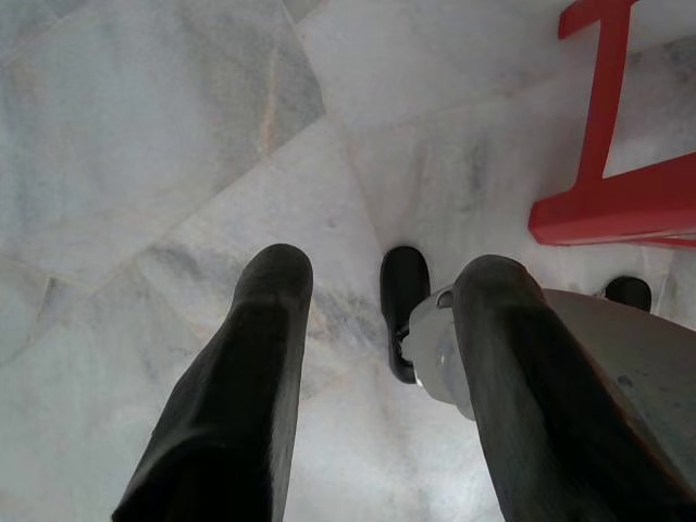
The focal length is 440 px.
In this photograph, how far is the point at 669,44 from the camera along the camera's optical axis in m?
0.610

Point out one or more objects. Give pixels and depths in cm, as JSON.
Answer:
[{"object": "stool", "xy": [621, 196], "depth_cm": 45.3}]

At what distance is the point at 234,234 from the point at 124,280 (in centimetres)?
17.9

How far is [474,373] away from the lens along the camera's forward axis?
93 millimetres

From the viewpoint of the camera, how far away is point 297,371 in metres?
0.090

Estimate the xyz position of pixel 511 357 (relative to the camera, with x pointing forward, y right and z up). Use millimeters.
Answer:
(73, 27, -16)

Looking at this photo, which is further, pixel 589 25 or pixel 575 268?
pixel 575 268

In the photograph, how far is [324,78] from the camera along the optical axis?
621 millimetres

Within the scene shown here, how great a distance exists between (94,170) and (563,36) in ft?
2.274

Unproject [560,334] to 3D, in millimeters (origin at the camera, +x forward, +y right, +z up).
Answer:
(73, 35, -12)

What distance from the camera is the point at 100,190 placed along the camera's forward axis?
640 mm

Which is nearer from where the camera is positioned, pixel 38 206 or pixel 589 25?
pixel 589 25

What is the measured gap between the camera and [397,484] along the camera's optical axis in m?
0.664

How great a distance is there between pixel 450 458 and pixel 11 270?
2.340 ft

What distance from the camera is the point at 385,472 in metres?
0.662

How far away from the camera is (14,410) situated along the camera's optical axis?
2.177ft

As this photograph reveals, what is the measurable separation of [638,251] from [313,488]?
594 mm
